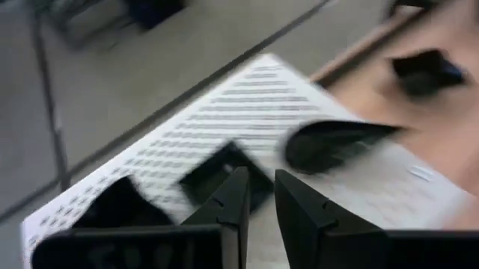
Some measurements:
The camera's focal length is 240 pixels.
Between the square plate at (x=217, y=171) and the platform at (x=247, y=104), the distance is 9 cm.
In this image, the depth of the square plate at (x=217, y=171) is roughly 20 cm.
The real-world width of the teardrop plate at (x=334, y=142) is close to 3 cm.
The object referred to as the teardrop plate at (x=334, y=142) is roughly 8 cm long.
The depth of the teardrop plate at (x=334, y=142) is 19 cm.
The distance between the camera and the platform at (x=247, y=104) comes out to 25 cm.
